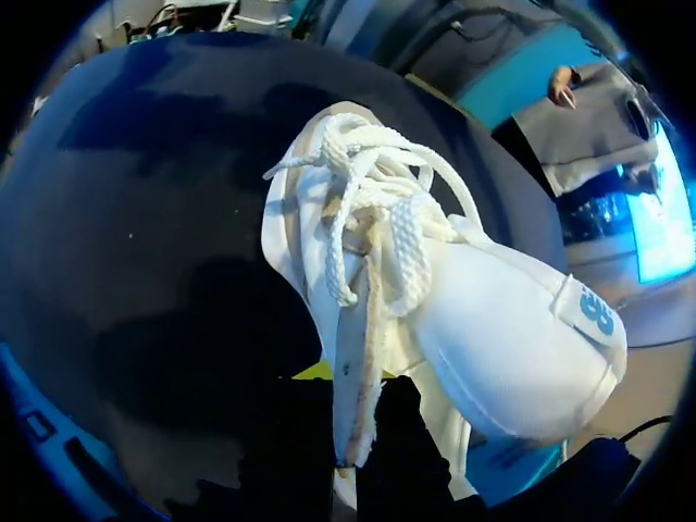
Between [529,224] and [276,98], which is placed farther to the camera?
[529,224]

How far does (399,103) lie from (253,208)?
28.3cm

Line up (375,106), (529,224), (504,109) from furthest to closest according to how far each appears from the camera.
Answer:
1. (504,109)
2. (529,224)
3. (375,106)

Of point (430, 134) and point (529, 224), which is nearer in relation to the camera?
point (430, 134)

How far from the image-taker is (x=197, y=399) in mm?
147

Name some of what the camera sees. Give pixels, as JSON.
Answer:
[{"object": "white shoe", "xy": [480, 326]}]

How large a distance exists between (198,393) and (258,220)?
16.7cm

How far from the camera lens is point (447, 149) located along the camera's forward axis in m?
0.311

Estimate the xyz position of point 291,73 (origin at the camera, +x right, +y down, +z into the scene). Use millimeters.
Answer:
(-76, -272, 233)

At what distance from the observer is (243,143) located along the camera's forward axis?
0.197 meters

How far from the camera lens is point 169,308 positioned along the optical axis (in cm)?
15.3

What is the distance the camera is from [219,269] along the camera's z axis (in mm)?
175

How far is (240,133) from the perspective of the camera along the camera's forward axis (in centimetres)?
19.8

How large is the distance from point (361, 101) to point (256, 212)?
221 millimetres

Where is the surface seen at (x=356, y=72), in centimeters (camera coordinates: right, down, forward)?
(1.6, -31.4, 27.4)

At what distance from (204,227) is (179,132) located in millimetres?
128

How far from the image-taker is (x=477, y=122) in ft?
6.159

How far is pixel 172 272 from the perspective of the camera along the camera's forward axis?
0.520 feet
